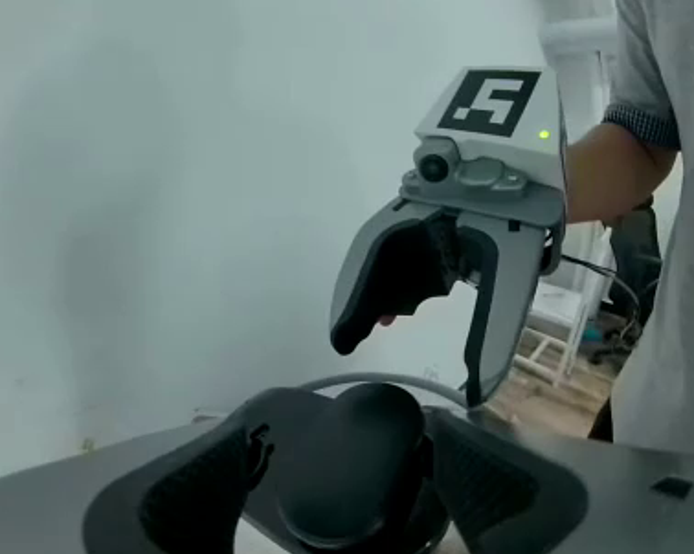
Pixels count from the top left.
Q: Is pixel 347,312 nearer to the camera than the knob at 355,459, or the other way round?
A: the knob at 355,459
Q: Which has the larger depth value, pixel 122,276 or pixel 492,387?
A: pixel 122,276
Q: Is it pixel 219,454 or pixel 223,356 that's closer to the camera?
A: pixel 219,454
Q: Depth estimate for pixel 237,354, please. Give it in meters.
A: approx. 0.523 m
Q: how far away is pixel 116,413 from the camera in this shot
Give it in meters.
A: approx. 0.388 m
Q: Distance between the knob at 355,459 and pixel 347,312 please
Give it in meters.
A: approx. 0.076 m
